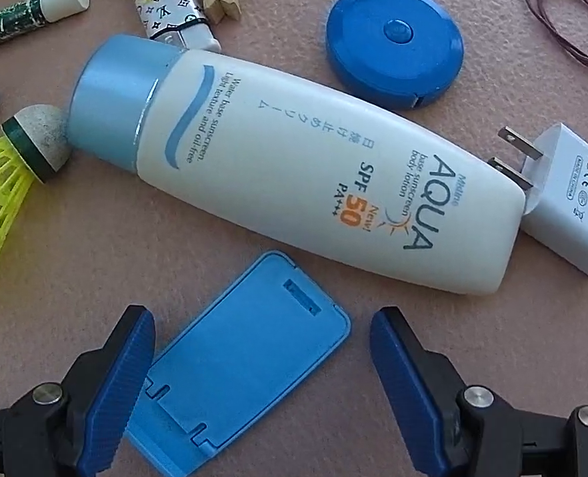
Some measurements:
Operator: 80 millimeters: is the spot at (465,100) farther than that from the camera?
Robot: yes
Operator: what is distance of the spot at (156,450) to the camera
Robot: 115 millimeters
Operator: Hey, which is nearer the camera, the spot at (47,100) or the spot at (125,155)?
Robot: the spot at (125,155)
